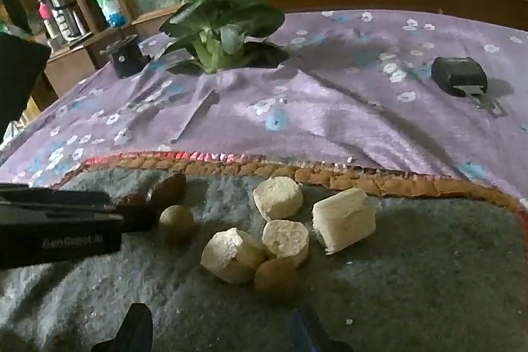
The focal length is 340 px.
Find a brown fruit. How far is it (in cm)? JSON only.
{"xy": [277, 276], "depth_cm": 15.8}
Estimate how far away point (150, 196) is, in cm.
23.4
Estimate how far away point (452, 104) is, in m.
0.240
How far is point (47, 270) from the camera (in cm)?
23.1
